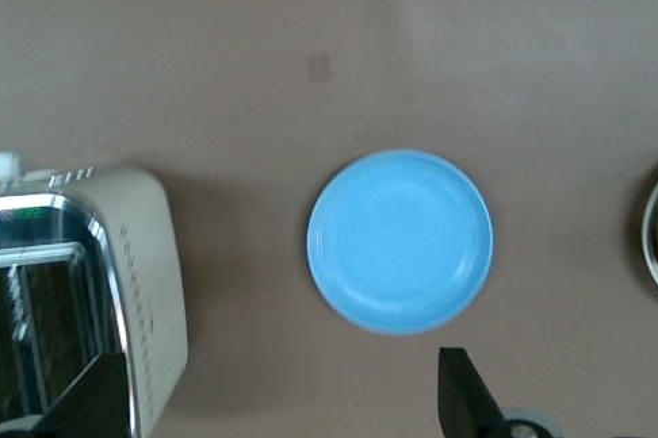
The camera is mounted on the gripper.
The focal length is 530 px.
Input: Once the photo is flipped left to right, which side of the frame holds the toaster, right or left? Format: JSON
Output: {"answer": "right"}
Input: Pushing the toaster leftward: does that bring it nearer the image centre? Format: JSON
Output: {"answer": "no"}
